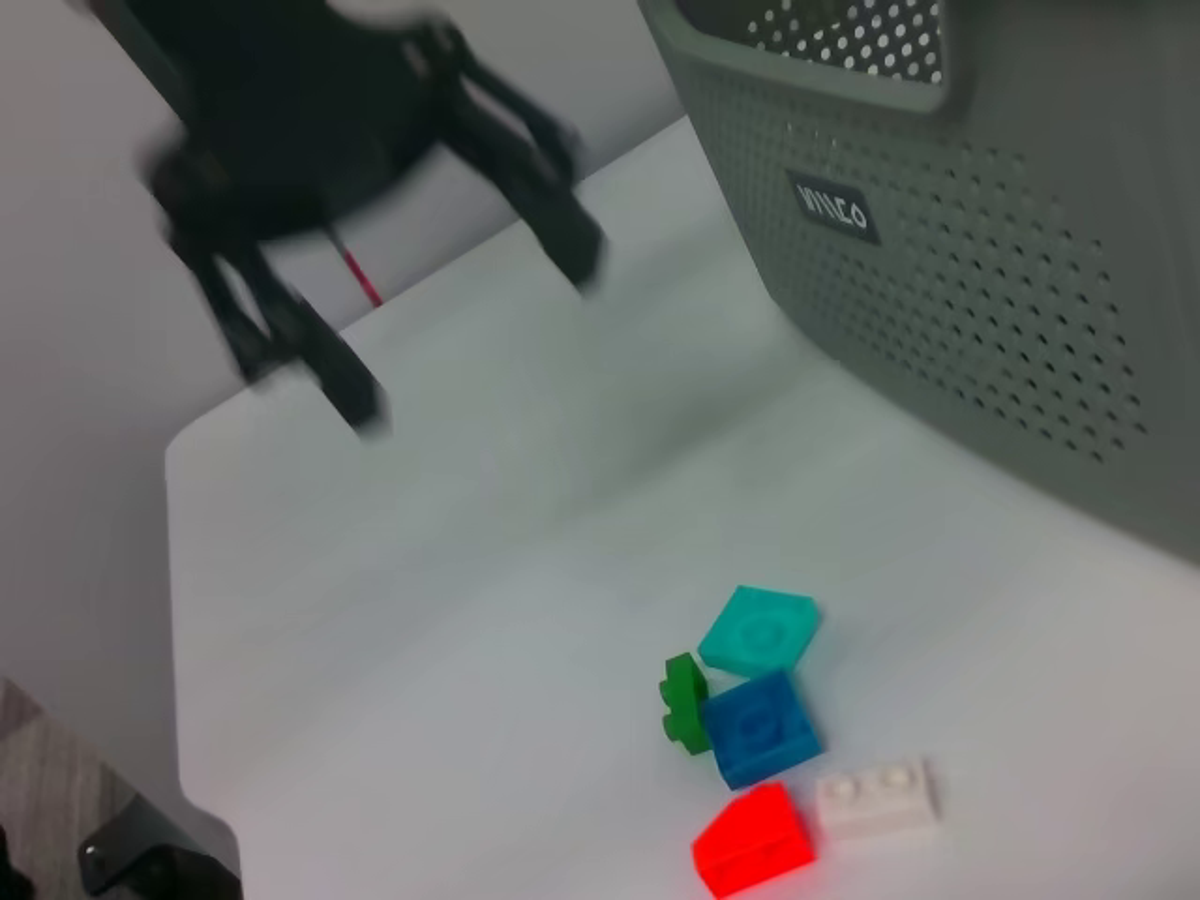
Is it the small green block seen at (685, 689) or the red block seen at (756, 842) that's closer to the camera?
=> That would be the red block.
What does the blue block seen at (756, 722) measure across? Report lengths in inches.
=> Around 1.2 inches, I'd say.
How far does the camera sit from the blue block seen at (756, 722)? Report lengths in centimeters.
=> The blue block seen at (756, 722) sits about 36.3 centimeters away.
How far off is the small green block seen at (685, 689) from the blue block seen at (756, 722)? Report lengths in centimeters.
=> Looks like 3.0 centimeters.
